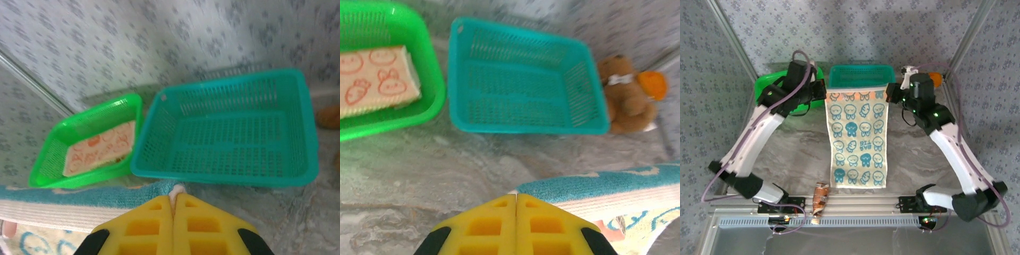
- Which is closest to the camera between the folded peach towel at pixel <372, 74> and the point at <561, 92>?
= folded peach towel at pixel <372, 74>
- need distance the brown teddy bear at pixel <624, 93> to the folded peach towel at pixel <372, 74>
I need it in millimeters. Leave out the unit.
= 582
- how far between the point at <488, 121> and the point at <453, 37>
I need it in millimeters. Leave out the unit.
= 191
